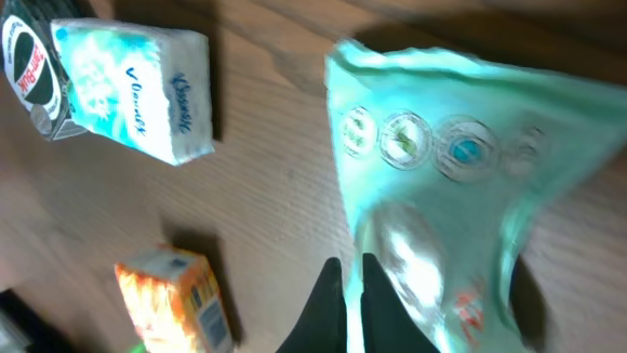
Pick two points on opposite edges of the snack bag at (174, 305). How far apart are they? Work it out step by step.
True size ~ 5.2 cm
Edges: (132, 320), (219, 291)
Size in pixels = sqrt((219 - 132)**2 + (320 - 291)**2) = 92 px
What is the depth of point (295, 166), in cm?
14.8
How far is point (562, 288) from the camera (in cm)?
11.1
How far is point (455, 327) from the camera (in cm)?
10.4
